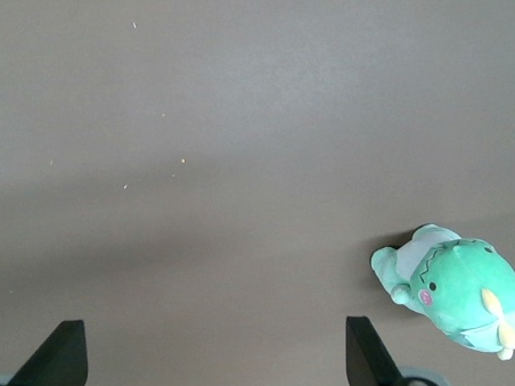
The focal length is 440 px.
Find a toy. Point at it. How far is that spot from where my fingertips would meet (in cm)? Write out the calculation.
Where the fingertips would meet: at (216, 326), depth ≈ 16.4 cm
Toy: at (457, 286), depth ≈ 42.2 cm
Forward = object depth - fingertip depth = 42.2 - 16.4 = 25.8 cm
Right of the fingertips ≈ 21.5 cm
Down from the fingertips ≈ 5.7 cm
Distance = sqrt(forward^2 + right^2 + down^2) = sqrt(25.8^2 + 21.5^2 + 5.7^2) = 34.1 cm
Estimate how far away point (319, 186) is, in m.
0.574
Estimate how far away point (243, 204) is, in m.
0.573
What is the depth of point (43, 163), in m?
0.556
